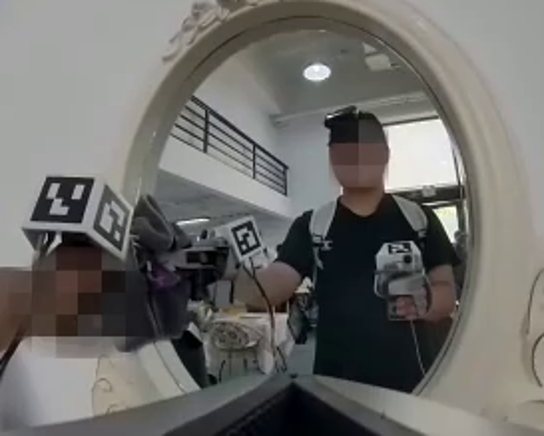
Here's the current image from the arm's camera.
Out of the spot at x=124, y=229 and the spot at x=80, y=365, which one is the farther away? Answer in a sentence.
Checking the spot at x=124, y=229 against the spot at x=80, y=365, the farther from the camera turns out to be the spot at x=80, y=365.
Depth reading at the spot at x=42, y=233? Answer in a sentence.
The spot at x=42, y=233 sits 23.2 cm from the camera.
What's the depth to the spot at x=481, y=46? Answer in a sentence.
The camera is separated from the spot at x=481, y=46 by 24.3 cm.
